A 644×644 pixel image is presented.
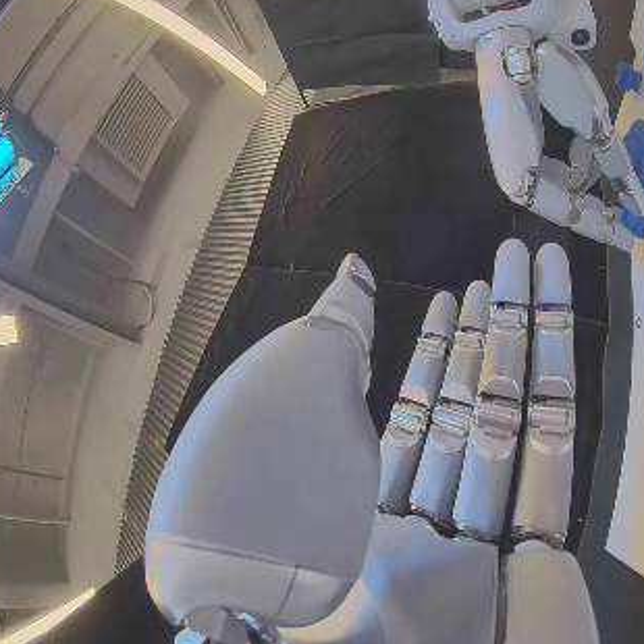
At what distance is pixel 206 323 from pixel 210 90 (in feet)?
6.69

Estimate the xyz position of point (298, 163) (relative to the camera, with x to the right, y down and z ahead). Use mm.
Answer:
(-117, -586, 1232)

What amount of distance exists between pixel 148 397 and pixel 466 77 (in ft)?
6.52

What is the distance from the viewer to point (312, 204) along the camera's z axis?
1.10m

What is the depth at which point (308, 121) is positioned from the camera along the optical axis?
1308mm

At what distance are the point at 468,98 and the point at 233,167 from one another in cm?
137.9

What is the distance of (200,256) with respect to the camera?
1.53 m

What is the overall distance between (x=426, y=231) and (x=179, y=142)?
87.15 inches

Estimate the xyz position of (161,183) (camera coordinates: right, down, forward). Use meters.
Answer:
(-1.289, -0.892, 1.984)

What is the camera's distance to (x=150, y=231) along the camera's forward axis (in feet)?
6.16

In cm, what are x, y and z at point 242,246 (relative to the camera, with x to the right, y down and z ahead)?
(-39.2, -29.9, 134.2)

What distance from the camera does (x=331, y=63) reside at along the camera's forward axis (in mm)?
1165

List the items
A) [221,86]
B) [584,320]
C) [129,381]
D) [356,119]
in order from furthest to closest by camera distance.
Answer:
[221,86], [129,381], [356,119], [584,320]

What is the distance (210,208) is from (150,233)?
2.072ft

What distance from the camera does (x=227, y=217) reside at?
1.51 meters

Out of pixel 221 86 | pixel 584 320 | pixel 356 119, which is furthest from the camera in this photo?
pixel 221 86

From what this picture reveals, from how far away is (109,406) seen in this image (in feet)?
4.95

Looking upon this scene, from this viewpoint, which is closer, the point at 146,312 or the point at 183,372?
the point at 183,372

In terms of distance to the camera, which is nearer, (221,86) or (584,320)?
(584,320)

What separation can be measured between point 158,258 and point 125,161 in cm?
78.8

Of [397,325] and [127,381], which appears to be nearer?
[397,325]

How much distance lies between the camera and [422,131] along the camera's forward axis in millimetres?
944

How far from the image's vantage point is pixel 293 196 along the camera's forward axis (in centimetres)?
117.4
